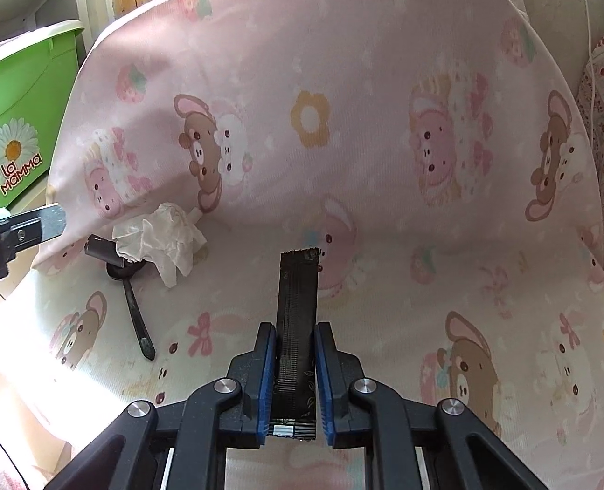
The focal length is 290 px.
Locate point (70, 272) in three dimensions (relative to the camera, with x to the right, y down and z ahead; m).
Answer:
(-0.223, 0.024, 0.210)

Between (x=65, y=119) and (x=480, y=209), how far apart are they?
34.1cm

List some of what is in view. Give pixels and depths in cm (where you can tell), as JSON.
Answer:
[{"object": "matching sheet", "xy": [387, 307], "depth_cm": 17.1}, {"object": "black spoon", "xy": [133, 296], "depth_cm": 18.3}, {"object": "flat black ribbed strip", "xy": [299, 307]}]

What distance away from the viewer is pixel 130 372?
0.466 ft

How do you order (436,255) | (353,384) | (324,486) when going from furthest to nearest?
1. (436,255)
2. (324,486)
3. (353,384)

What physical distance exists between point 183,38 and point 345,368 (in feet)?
0.675

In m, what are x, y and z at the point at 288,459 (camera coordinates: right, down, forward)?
(-0.006, 0.102, 0.109)

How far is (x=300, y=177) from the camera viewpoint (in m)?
0.188

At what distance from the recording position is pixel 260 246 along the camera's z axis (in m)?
0.218

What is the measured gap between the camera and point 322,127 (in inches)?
6.42

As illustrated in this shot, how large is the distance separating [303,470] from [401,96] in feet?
0.662

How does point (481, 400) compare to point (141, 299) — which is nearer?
point (481, 400)

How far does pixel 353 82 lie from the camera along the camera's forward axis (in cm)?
14.2

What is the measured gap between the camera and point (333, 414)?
0.220 ft

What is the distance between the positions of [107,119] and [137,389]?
0.655 ft

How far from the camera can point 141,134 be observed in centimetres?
18.8

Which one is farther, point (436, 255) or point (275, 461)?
point (436, 255)

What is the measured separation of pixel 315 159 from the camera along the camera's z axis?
0.177 meters
